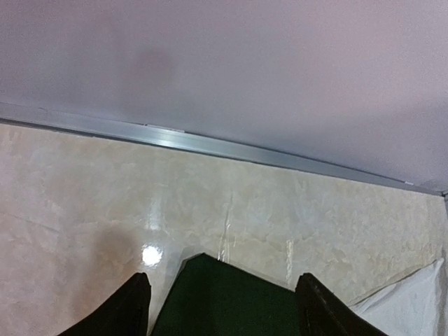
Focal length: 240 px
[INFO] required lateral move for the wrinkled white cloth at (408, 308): right
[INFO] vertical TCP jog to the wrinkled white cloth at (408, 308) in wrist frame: down: 27 cm
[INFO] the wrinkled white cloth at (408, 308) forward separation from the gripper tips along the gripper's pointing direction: 9 cm
